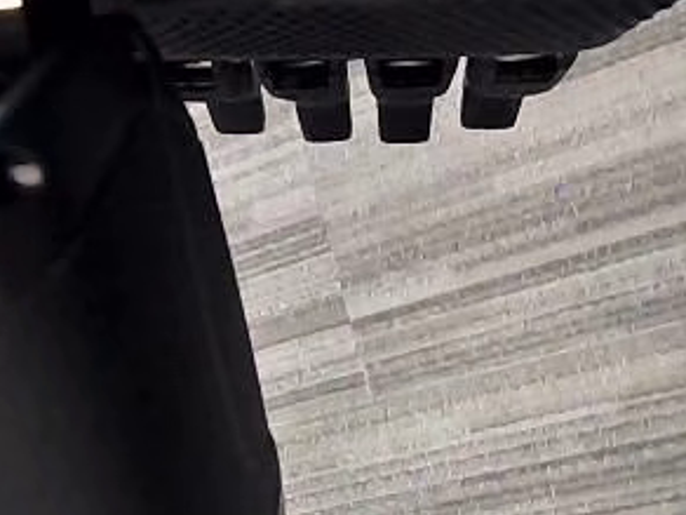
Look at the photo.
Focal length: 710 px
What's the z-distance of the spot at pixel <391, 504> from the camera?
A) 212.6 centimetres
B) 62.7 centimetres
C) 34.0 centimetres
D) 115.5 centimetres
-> B
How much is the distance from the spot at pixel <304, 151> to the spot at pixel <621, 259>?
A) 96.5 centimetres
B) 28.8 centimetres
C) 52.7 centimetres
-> B
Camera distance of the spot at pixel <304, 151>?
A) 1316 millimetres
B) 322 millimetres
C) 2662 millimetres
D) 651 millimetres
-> D
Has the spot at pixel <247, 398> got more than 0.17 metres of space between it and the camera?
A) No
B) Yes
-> A
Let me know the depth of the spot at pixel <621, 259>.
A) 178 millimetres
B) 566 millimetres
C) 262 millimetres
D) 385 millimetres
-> B
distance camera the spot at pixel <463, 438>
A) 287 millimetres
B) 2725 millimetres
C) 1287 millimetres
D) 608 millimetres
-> D
